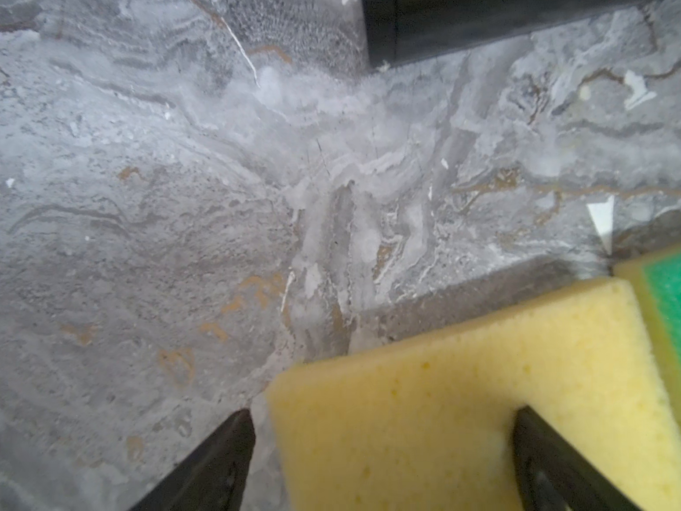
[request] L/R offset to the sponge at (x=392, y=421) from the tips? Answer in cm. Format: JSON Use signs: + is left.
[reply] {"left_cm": -0.3}
